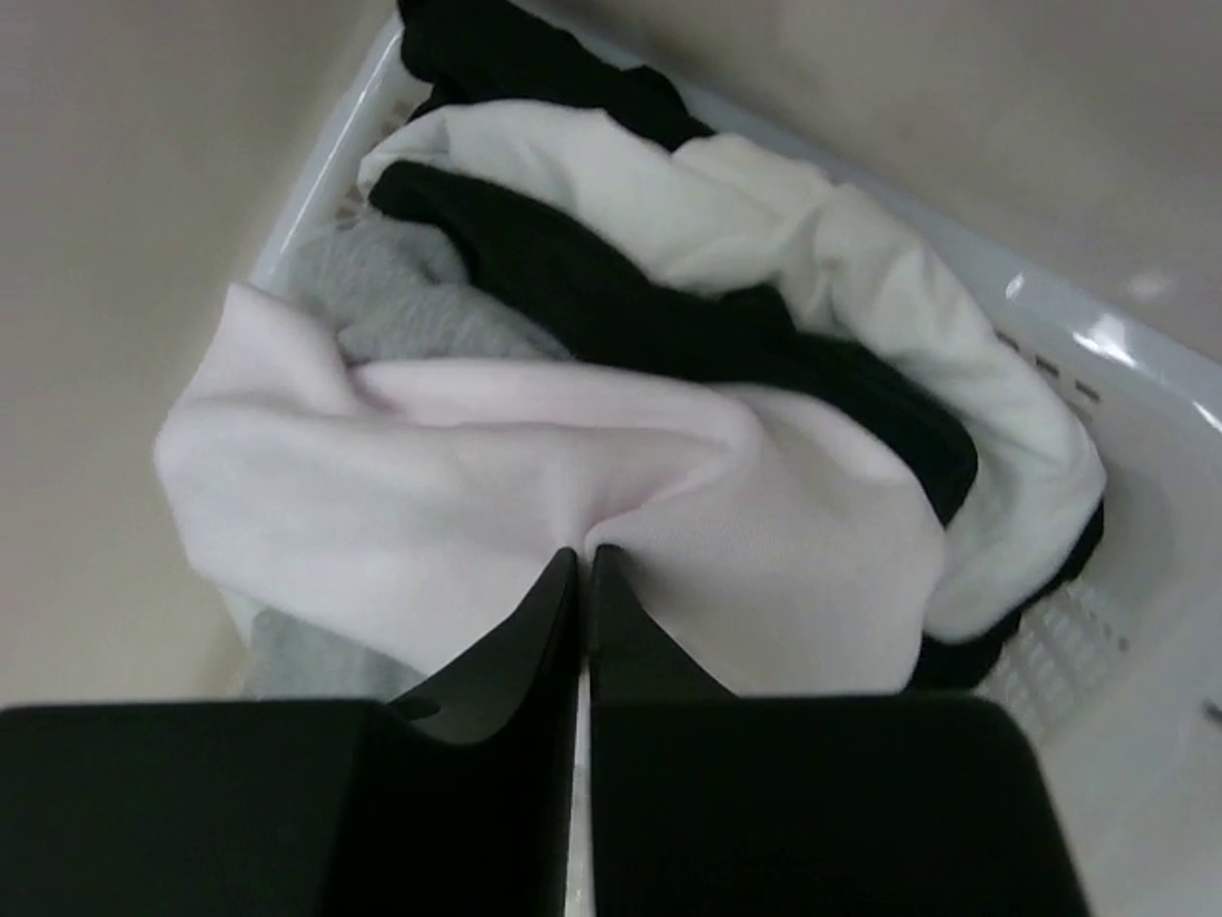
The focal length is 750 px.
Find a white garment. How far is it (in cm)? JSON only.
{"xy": [388, 505], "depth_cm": 17.0}
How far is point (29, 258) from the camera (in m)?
0.272
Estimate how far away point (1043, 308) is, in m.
0.167
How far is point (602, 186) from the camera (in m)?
0.176
